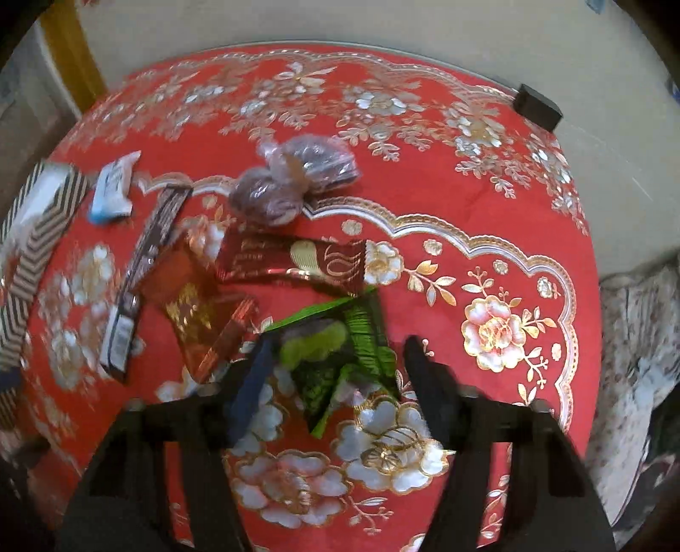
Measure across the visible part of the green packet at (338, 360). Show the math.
True span ≈ 4.9 cm
Edge pixels: (293, 381), (386, 339)
Span in pixels = sqrt((386 - 293)^2 + (381 - 339)^2) = 102 px
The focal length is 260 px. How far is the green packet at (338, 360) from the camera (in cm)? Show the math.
Distance = focal length * true span / span in pixels = 260 * 4.9 / 102 = 12.5 cm
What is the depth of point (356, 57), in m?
0.257
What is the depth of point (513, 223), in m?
0.163
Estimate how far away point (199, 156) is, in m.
0.181
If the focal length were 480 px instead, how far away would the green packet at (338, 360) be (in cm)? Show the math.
Distance = focal length * true span / span in pixels = 480 * 4.9 / 102 = 23.1 cm
